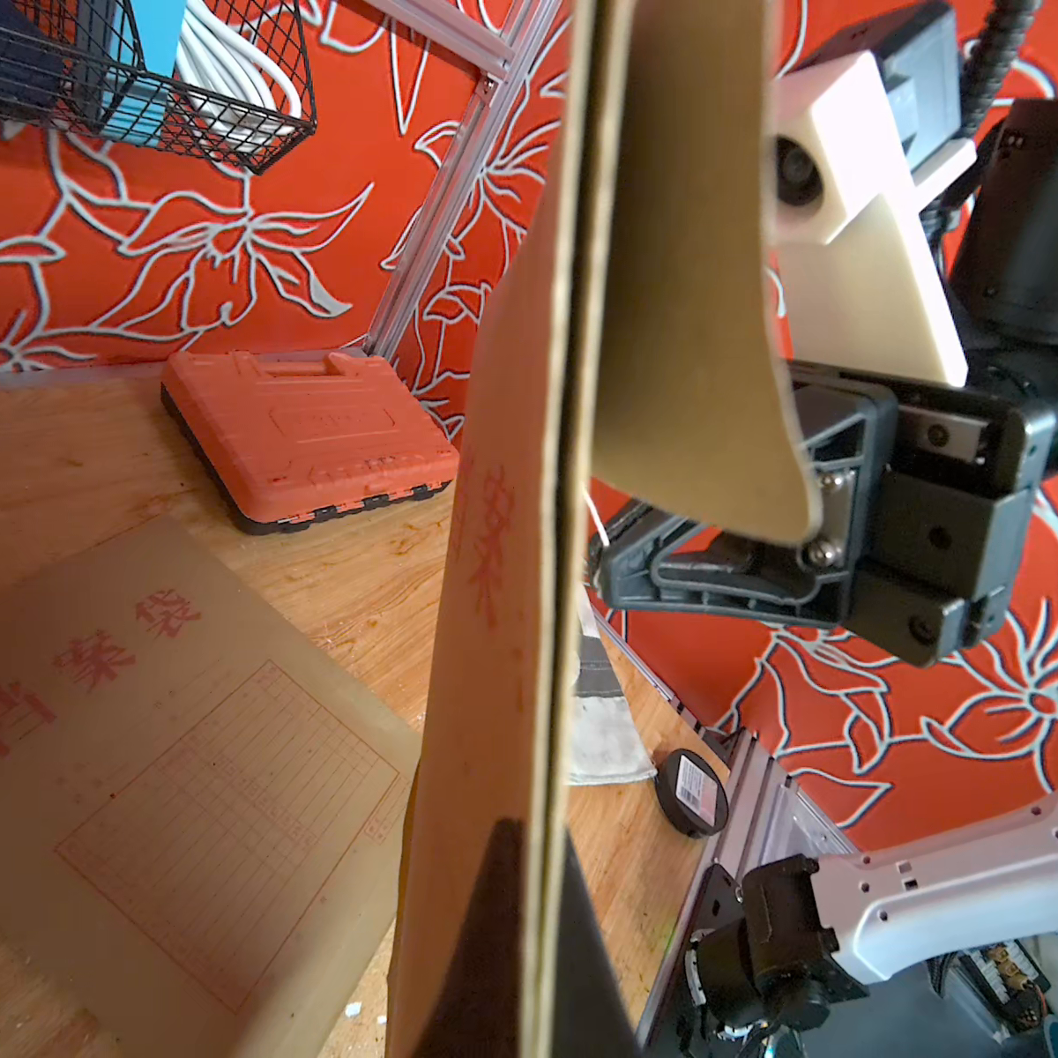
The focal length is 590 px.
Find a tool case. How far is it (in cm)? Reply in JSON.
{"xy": [305, 429], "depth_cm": 59.9}
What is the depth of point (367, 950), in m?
0.39
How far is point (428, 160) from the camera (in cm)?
73.6
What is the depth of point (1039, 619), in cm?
58.9
